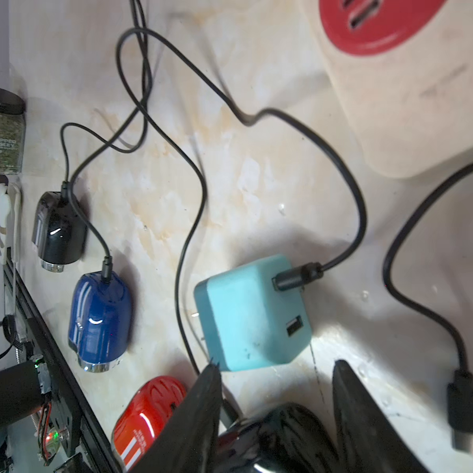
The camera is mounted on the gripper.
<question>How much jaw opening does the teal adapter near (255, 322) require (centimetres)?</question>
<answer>4.9 centimetres.</answer>
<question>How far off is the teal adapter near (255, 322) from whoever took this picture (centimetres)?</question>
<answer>10.9 centimetres.</answer>
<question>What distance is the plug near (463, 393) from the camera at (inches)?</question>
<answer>3.4 inches.</answer>
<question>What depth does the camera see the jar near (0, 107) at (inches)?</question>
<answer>13.8 inches.</answer>
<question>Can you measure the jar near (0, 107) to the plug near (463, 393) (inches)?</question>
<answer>21.2 inches.</answer>
